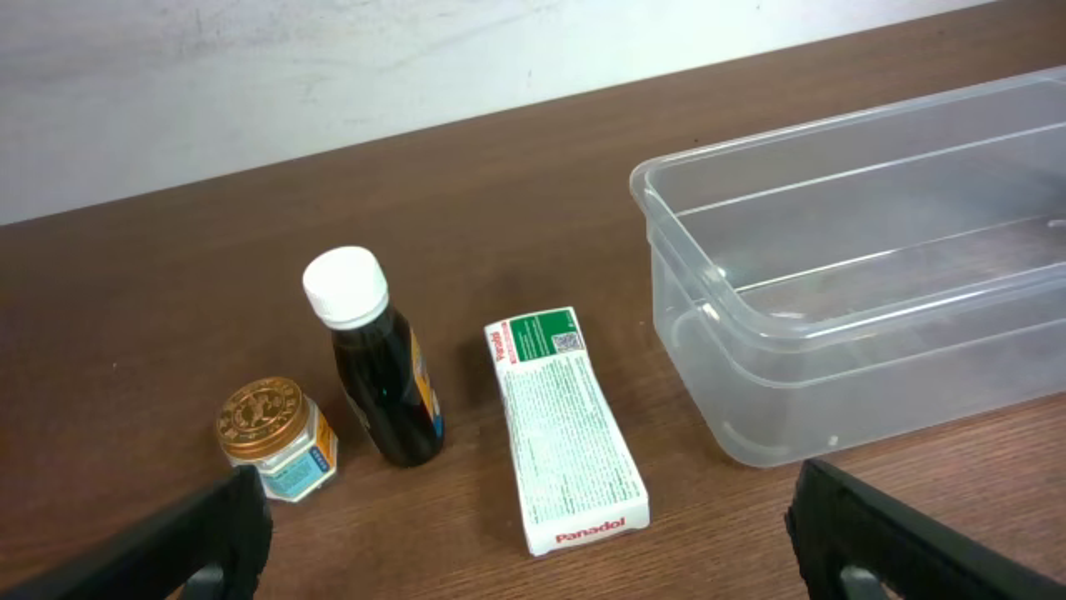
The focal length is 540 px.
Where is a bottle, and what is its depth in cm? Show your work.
Position in the image: (390, 392)
Edge pixels: (340, 371), (416, 341)
Span in the image = sqrt((416 - 340)^2 + (371 - 341)^2) = 82 px
Physical span: about 3.4 cm
Depth = focal length * physical span / span in the image = 540 * 3.4 / 82 = 22.4 cm
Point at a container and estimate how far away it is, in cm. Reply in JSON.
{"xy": [856, 232], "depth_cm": 32.5}
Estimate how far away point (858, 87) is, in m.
0.54
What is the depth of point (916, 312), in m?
0.19
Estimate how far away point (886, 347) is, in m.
0.20
